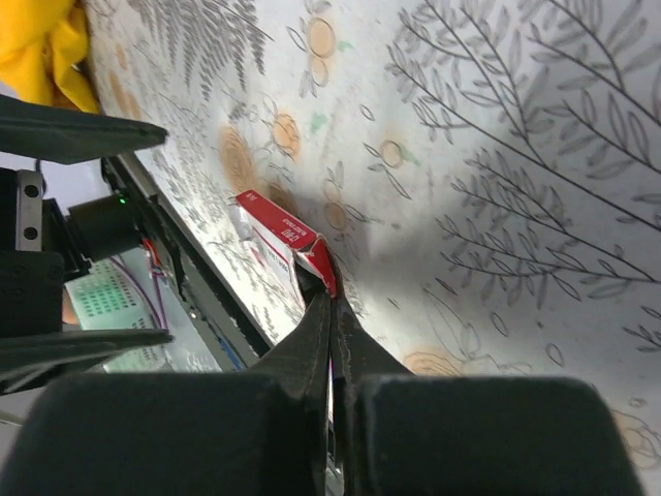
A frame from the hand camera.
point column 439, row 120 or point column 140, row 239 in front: Point column 439, row 120.
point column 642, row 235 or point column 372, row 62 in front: Point column 642, row 235.
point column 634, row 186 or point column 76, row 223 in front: Point column 634, row 186.
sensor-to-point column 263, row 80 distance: 15.8 centimetres.
